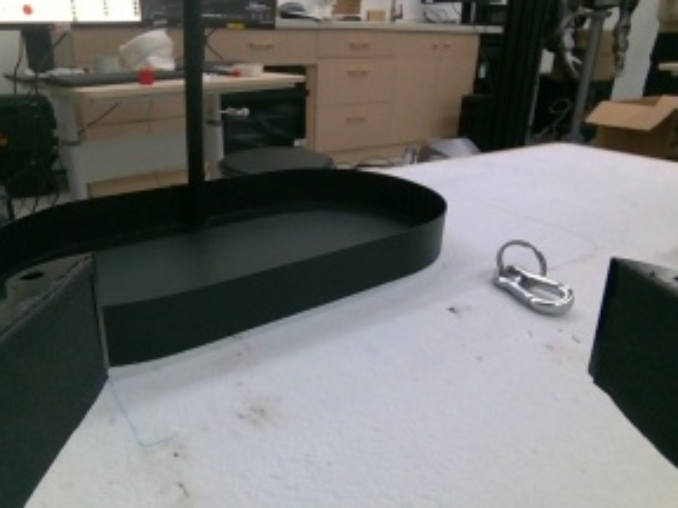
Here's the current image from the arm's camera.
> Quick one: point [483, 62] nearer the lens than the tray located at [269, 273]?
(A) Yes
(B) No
(B)
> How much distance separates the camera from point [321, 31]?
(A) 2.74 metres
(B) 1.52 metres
(A)
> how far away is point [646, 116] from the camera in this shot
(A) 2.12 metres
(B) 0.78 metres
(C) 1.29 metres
(A)
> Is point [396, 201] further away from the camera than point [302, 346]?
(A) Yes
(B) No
(A)
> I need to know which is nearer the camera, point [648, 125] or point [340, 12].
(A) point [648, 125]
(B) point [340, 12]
(A)
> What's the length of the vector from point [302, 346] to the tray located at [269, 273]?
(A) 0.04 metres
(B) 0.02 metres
(A)
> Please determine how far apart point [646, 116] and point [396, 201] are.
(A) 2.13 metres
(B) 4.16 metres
(A)
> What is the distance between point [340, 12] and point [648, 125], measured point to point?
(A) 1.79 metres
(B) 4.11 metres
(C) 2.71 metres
(A)
